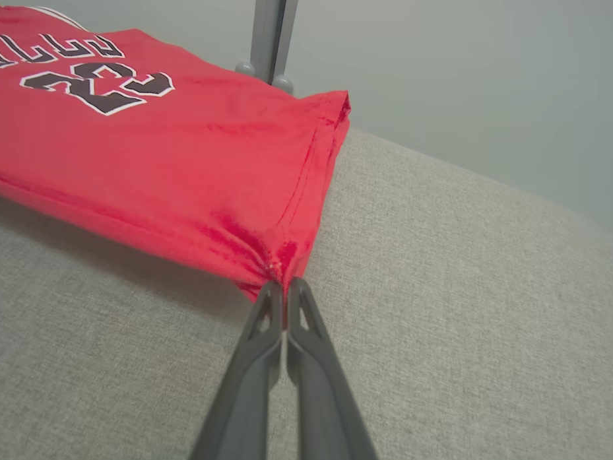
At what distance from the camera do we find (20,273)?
136mm

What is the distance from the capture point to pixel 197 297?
15.3 centimetres

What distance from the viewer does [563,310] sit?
0.744 ft

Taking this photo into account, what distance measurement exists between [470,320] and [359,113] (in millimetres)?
473

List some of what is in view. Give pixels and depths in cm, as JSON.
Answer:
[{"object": "garment", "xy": [106, 127], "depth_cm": 19.3}]

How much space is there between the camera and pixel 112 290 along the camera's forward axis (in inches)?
5.64

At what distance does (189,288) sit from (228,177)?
6.6 cm

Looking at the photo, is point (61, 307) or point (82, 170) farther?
point (82, 170)

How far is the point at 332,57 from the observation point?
1.790 ft

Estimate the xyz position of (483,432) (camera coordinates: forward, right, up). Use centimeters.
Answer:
(15.6, 8.6, -9.8)

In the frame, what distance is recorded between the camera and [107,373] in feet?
0.399

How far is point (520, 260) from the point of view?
249 mm

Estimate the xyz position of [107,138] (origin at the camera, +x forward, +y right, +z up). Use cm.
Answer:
(18.6, -11.6, 5.3)

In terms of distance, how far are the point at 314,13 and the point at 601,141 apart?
0.476m

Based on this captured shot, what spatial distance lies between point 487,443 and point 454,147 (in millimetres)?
533

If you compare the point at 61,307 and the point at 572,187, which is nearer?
the point at 61,307

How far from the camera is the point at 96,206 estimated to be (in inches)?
5.83

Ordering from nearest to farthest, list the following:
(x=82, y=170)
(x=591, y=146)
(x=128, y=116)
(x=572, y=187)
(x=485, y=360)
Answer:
1. (x=82, y=170)
2. (x=485, y=360)
3. (x=128, y=116)
4. (x=591, y=146)
5. (x=572, y=187)
